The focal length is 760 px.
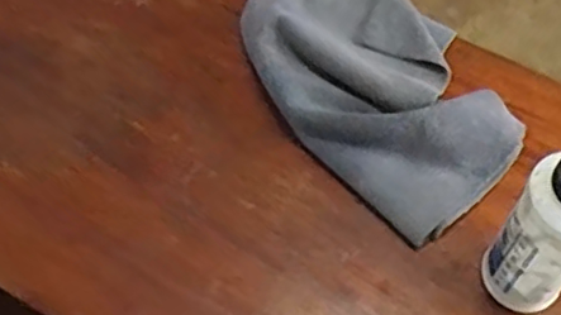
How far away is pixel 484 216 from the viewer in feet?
1.982

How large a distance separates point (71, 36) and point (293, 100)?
21.5 cm

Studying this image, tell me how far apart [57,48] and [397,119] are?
30.9 centimetres

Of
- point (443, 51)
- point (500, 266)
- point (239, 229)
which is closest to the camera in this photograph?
point (500, 266)

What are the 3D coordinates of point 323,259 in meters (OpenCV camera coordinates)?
(0.034, 0.079, 0.587)

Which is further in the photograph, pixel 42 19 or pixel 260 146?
pixel 42 19

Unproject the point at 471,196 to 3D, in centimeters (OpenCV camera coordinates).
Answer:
(15.3, 3.1, 59.9)

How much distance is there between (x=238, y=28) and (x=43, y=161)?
0.205 m

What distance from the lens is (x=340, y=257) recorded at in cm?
58.9

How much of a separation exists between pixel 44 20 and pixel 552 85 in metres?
0.464

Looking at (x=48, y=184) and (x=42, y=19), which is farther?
(x=42, y=19)

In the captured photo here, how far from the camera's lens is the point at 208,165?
24.51 inches

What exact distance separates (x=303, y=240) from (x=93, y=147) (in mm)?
188

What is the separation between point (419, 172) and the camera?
1.944 ft

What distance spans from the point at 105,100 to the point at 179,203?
11.6cm

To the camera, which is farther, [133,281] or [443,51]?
[443,51]

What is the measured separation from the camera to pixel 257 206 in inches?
23.81

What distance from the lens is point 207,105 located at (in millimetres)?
651

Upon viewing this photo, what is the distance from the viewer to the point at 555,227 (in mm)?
448

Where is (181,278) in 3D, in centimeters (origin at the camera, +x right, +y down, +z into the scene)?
(-7.2, 8.9, 57.1)

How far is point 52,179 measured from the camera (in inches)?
24.00

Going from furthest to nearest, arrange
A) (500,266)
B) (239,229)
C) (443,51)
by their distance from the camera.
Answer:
1. (443,51)
2. (239,229)
3. (500,266)

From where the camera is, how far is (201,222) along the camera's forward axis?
0.594 m
